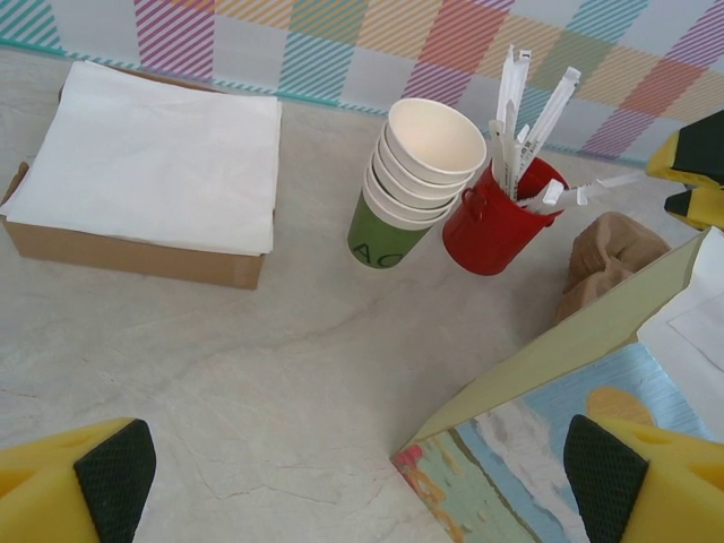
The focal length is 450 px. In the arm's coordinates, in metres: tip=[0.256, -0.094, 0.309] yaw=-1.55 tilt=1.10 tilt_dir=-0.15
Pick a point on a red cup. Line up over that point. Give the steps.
Red cup: pixel (487, 232)
Where the gripper would land: below the image
Offset right in the image ~ 0.218 m
Offset up in the image ~ 0.286 m
Image right, in the arm's axes = (cos(yaw), sin(yaw)) = (cos(-1.55), sin(-1.55)) = (0.021, -1.000)
Image up, in the arm's axes = (-sin(yaw), cos(yaw)) = (1.000, 0.021)
Move = offset right * image right + offset up * image up = 0.218 * (0.021, -1.000) + 0.286 * (1.000, 0.021) = (0.291, -0.212) m
Target = tip + move = (0.256, -0.094) + (0.291, -0.212) = (0.547, -0.306) m
Distance to move = sqrt(0.291**2 + (-0.212)**2) = 0.360 m
Lined up before moving (within 0.02 m)? 0.360 >= 0.02, so no
